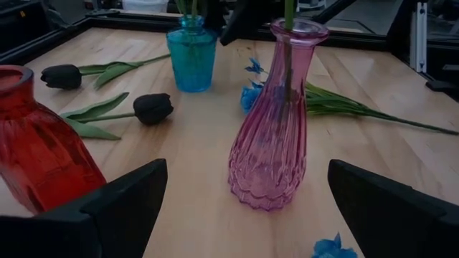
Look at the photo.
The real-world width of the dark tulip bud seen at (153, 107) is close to 4.2 centimeters.
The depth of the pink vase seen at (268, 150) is 17.3 centimeters.
